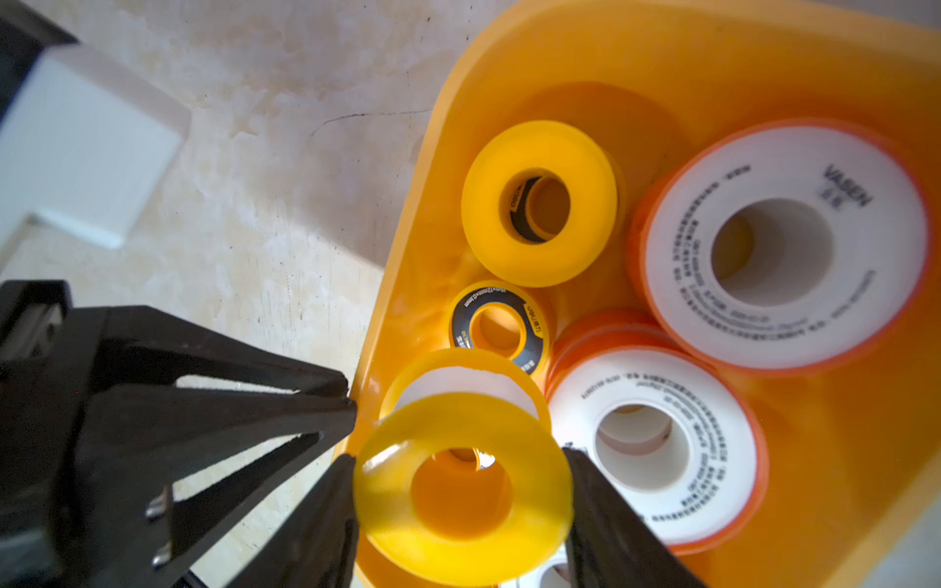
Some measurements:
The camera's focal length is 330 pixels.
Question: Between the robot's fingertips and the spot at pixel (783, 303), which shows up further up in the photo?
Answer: The spot at pixel (783, 303).

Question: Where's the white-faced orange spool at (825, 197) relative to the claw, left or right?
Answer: Right.

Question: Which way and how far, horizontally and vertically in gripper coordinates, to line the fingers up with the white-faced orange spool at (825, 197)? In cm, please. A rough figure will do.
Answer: 11 cm right; 7 cm up.

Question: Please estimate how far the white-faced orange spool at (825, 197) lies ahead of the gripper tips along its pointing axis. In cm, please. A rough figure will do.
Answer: 4 cm.

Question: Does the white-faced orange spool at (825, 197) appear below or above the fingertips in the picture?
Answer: Above.

